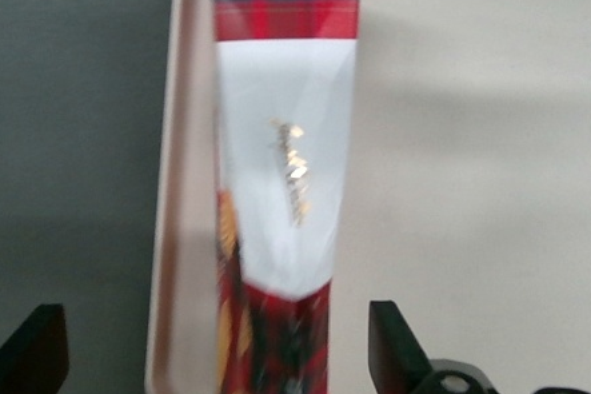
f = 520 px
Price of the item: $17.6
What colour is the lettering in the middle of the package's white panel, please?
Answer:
The lettering is gold.
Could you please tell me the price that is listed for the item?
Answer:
The listed price is $17.6.
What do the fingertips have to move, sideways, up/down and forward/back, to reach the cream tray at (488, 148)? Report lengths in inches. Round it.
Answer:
Right: 5 inches / up: 1 inch / forward: 4 inches.
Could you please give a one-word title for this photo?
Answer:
Package
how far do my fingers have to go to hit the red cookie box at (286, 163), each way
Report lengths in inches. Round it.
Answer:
Right: 1 inch / up: 2 inches / back: 0 inches.
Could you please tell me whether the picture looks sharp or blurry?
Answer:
The picture looks blurry.
